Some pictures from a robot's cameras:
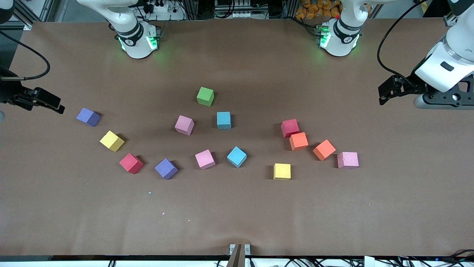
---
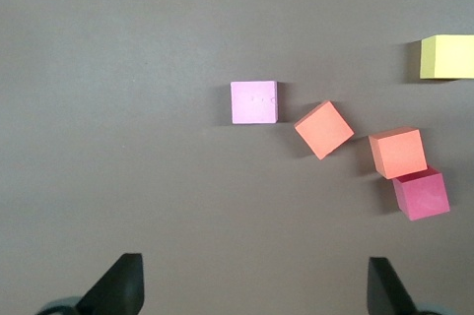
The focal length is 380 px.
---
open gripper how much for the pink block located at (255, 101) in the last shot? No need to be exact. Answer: Best guess: 66 millimetres.
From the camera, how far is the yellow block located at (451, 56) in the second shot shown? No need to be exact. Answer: Around 530 millimetres.
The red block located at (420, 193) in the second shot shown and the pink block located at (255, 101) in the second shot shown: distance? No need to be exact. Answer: The distance is about 272 millimetres.
